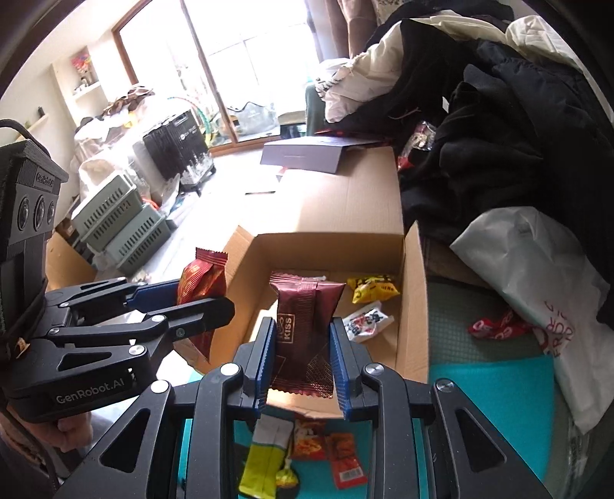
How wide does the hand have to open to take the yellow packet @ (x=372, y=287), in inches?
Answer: I'd say 1.4 in.
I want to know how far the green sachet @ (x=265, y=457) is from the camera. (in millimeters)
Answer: About 220 mm from the camera.
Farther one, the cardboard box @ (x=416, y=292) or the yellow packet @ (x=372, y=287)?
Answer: It's the yellow packet.
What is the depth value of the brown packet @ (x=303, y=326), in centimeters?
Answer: It's 11.4 cm away.
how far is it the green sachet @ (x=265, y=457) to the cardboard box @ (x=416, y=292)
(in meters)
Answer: Somewhere around 0.271 m.
